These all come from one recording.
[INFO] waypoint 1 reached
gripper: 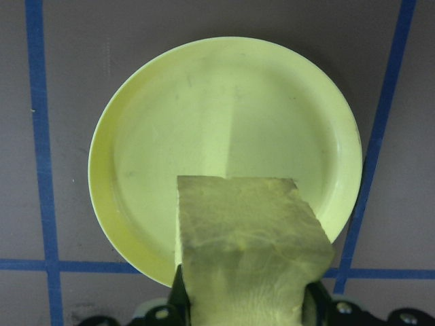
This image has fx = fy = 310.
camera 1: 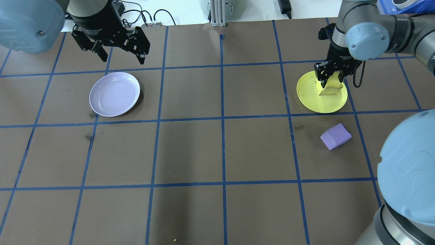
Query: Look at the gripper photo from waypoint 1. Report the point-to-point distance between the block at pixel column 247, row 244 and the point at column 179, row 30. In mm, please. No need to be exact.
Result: Approx. 146mm.
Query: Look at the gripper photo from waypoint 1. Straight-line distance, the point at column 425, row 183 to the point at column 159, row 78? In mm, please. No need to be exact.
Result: Approx. 219mm.
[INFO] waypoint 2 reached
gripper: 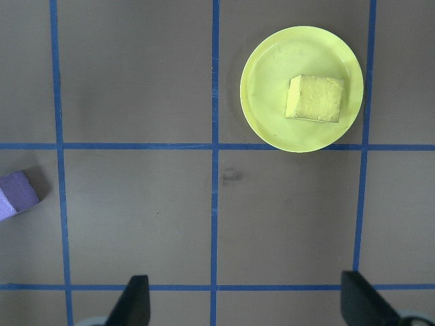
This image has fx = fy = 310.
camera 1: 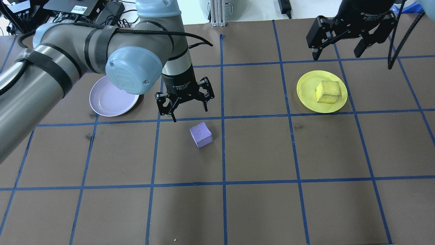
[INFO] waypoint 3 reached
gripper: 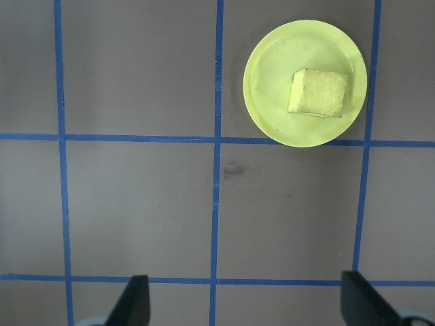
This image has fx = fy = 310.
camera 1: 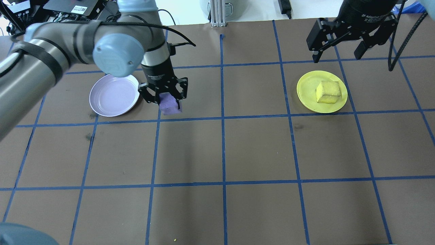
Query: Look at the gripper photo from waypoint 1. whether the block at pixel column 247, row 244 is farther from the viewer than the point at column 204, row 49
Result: No.
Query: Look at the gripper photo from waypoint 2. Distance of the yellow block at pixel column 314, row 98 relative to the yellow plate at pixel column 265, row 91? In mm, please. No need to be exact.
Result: Approx. 84mm.
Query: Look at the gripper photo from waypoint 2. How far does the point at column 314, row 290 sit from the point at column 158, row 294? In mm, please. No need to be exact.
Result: Approx. 265mm.
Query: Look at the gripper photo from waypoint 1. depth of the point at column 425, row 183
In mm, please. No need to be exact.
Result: Approx. 249mm.
